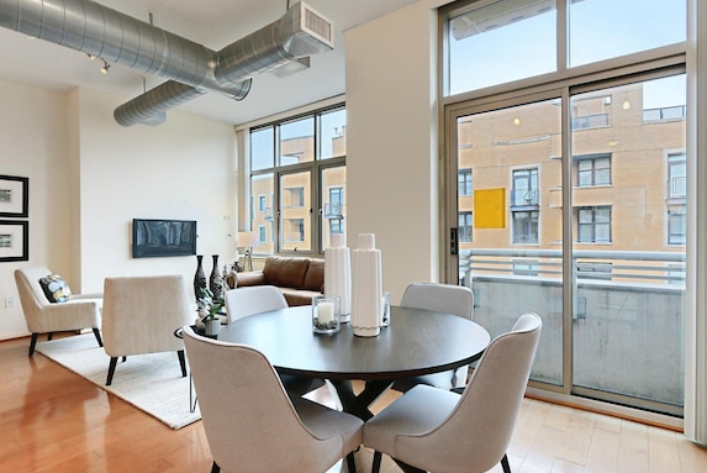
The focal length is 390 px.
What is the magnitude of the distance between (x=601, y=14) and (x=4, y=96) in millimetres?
6020

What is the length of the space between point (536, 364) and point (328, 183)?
11.7 feet

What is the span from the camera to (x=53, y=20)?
8.39 feet

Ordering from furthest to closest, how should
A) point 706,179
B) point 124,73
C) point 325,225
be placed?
point 325,225 → point 124,73 → point 706,179

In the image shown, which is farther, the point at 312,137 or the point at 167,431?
the point at 312,137

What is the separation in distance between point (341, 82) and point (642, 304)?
3.80 metres

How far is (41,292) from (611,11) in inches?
214

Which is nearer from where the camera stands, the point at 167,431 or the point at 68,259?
the point at 167,431

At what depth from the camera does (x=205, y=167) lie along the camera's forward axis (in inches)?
243

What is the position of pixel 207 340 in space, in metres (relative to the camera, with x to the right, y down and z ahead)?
(-0.45, 0.32, 1.20)

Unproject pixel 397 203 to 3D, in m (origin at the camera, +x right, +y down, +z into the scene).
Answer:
(0.38, -0.29, 3.38)

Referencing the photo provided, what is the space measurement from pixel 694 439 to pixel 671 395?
324 mm

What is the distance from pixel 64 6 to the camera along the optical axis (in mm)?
2588

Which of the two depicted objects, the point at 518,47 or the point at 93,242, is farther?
the point at 93,242

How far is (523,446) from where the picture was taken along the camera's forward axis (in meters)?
2.22

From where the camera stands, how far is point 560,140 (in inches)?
111

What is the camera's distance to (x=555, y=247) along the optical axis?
2849mm

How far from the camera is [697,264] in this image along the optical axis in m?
2.21

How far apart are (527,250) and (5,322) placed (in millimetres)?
5670

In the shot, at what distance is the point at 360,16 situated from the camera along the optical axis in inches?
135

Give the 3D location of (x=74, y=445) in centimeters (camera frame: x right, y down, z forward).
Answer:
(-160, 120, 224)

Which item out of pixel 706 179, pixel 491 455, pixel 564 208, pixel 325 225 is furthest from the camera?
pixel 325 225

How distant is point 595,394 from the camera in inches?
107
